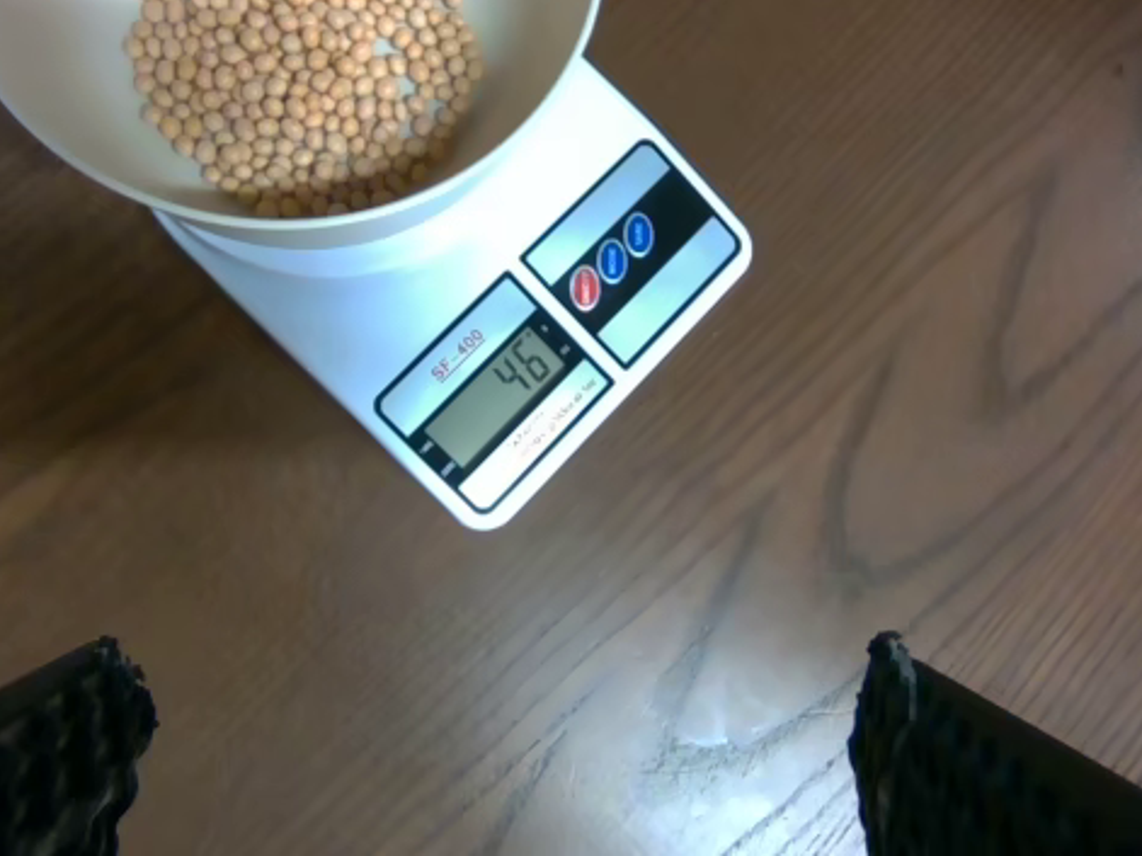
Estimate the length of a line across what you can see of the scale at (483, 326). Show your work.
Actual size ≈ 15.0 cm
Edge pixels: (320, 380), (612, 88)
Apparent size = √((612 - 320)² + (380 - 88)²) = 413 px
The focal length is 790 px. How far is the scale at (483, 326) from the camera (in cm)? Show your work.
Distance = focal length · actual size / apparent size = 790 · 15.0 / 413 = 28.7 cm
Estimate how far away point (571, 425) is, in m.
0.279
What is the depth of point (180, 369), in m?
0.281
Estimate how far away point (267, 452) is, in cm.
28.1
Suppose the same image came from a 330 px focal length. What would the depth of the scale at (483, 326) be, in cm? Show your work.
Distance = focal length · actual size / apparent size = 330 · 15.0 / 413 = 12.0 cm
